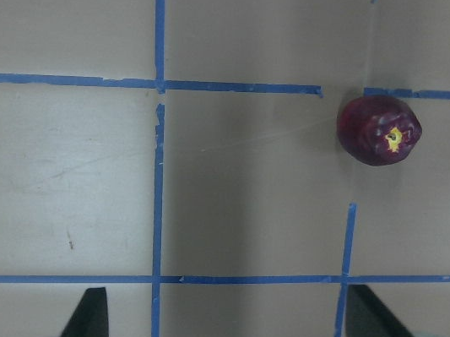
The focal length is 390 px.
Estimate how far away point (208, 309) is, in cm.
49.7
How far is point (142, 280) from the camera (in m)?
0.482
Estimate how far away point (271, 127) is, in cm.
45.5
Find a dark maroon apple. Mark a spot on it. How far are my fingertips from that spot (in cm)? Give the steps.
Where the fingertips would meet: pixel (224, 293), depth ≈ 16.0 cm
Dark maroon apple: pixel (378, 127), depth ≈ 39.4 cm
Ahead = object depth - fingertip depth = 39.4 - 16.0 = 23.4 cm
Right of the fingertips ≈ 17.3 cm
Down from the fingertips ≈ -8.3 cm
Distance = √(ahead² + right² + down²) = √(23.4² + 17.3² + (-8.3)²) = 30.3 cm
